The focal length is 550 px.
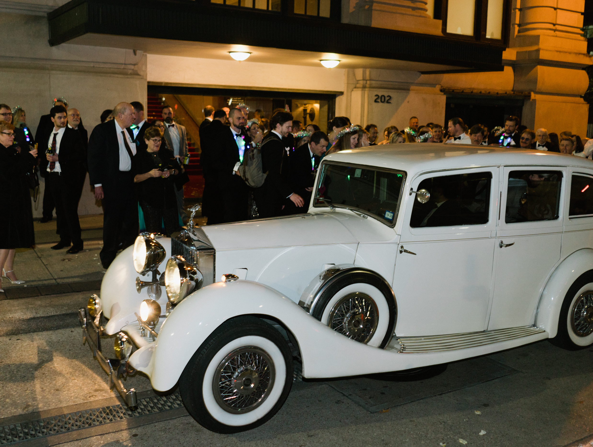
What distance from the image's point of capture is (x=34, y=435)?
3445 millimetres

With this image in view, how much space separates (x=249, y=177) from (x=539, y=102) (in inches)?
509

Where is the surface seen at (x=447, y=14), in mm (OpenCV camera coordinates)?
(4070, -5621, 14820)

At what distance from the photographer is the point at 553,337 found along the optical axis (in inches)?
185

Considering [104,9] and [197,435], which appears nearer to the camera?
[197,435]

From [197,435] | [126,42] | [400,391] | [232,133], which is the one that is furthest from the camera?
[126,42]

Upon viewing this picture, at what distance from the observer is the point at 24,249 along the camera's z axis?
315 inches

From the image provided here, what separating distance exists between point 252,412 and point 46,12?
9.02 metres

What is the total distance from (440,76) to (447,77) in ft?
1.56

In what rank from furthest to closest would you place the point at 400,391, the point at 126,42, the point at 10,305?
the point at 126,42 → the point at 10,305 → the point at 400,391

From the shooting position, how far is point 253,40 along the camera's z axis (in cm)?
969

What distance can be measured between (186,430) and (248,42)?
758 cm

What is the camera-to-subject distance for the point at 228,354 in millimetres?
3338

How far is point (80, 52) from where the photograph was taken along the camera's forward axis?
33.1 feet

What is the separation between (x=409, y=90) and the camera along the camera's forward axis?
14.3 meters

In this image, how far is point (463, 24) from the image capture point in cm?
1527

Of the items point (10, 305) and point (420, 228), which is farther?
point (10, 305)

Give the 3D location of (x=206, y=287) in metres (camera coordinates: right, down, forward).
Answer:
(-0.56, 0.40, 3.42)

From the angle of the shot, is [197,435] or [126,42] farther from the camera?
[126,42]

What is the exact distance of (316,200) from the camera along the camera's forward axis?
16.6ft

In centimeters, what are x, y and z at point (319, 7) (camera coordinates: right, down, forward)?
(55, -508, 1293)

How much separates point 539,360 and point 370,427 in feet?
6.60

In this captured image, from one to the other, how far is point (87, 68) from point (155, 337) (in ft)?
26.4
